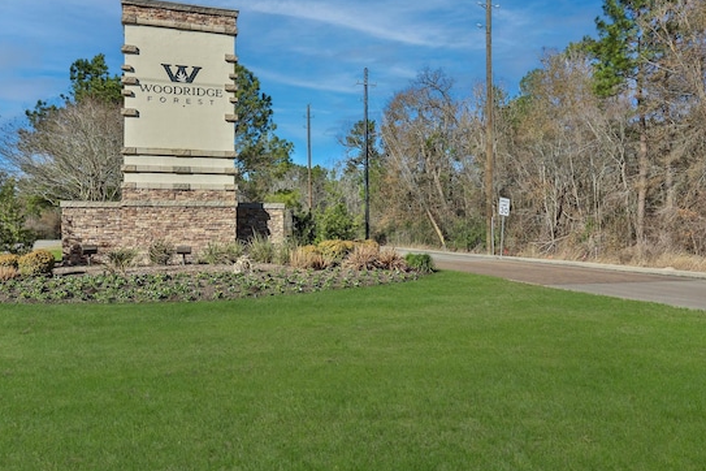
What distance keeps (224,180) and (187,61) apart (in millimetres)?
3561

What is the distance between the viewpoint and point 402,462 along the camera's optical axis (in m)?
3.81

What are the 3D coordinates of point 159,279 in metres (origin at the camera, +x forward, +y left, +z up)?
(11.66, 3.77, -0.84)

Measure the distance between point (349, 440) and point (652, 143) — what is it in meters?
20.8

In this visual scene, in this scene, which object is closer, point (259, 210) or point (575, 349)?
point (575, 349)

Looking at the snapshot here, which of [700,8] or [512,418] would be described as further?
[700,8]

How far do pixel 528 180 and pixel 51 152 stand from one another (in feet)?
76.6

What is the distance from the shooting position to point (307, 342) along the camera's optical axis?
23.1 feet

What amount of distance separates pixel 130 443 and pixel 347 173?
142ft

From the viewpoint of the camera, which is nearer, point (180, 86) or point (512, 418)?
point (512, 418)

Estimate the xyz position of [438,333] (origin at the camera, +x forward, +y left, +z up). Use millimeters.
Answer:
(7489, -1074, -1226)

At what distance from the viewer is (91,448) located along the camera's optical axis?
4.07m

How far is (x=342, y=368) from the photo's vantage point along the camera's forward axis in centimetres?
588

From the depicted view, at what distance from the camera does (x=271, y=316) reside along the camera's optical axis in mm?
8763

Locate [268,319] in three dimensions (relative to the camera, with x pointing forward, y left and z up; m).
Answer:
(8.57, 1.21, -1.20)

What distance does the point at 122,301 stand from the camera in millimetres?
10057

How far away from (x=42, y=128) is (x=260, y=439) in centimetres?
3167

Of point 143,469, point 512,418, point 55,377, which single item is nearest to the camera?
point 143,469

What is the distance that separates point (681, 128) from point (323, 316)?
1660 cm

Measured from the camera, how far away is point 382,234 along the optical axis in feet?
121

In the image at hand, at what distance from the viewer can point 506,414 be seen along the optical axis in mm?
4613

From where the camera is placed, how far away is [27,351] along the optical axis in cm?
672

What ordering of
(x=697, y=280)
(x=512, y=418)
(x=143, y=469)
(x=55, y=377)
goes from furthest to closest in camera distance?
(x=697, y=280) > (x=55, y=377) > (x=512, y=418) > (x=143, y=469)
